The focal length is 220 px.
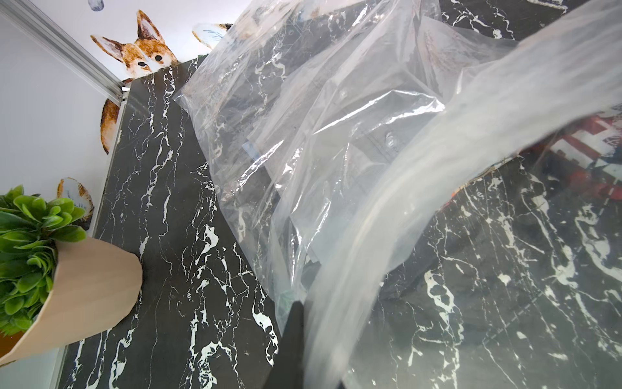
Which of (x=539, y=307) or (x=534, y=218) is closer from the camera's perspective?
(x=539, y=307)

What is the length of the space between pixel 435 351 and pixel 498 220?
0.524 feet

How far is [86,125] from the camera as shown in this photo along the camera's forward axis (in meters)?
0.501

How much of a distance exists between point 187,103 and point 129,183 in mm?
187

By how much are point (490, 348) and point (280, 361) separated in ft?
0.913

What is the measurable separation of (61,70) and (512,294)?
864 millimetres

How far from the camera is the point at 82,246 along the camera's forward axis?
0.261 meters

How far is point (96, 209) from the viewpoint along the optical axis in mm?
420

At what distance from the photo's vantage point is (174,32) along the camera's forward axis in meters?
0.485

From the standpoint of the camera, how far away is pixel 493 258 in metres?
0.249

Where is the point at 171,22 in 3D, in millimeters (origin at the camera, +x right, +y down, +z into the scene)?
(-285, -337, 466)

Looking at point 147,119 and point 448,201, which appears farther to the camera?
point 147,119

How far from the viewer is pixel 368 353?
0.244m

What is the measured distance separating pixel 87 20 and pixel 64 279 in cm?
49.8

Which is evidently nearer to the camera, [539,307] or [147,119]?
[539,307]

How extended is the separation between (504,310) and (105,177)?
683 millimetres

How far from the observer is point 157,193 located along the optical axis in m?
0.396

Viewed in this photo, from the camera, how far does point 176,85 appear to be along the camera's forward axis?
49.6 centimetres

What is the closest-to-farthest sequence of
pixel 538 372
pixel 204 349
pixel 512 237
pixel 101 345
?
pixel 538 372
pixel 512 237
pixel 204 349
pixel 101 345

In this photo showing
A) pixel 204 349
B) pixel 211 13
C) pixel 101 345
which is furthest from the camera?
pixel 211 13

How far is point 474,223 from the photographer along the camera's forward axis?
0.265 meters

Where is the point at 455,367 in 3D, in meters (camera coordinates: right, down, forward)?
(0.157, 0.172, 0.225)

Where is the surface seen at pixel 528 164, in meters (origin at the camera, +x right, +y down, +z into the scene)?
(0.283, -0.030, 0.273)
